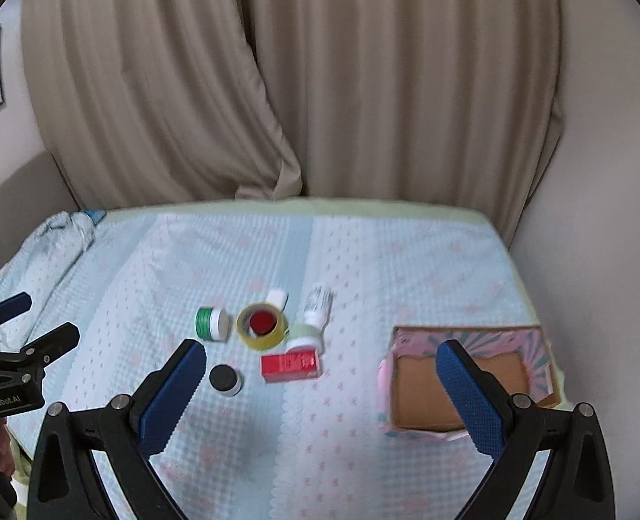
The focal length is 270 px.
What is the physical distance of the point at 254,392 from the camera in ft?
1.503

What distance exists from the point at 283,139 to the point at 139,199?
76.6 cm

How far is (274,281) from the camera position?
65.2 centimetres

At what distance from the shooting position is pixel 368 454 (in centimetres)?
36.4

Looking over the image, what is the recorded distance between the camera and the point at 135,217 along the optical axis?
35.89 inches

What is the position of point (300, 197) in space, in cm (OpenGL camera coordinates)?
(-6.7, 21.2, -91.0)

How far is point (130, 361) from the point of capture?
19.25 inches

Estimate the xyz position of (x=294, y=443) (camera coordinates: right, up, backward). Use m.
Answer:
(-0.043, -0.311, -0.388)

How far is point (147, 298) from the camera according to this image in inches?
24.53

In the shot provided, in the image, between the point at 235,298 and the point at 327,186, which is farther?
the point at 327,186

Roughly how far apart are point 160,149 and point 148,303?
1.969 feet

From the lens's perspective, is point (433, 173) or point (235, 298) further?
point (433, 173)

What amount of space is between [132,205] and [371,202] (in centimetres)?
105.8

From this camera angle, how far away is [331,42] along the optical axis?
0.584 meters

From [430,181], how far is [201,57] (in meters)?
0.866

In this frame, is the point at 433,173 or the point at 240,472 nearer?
the point at 240,472

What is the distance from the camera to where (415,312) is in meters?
0.560
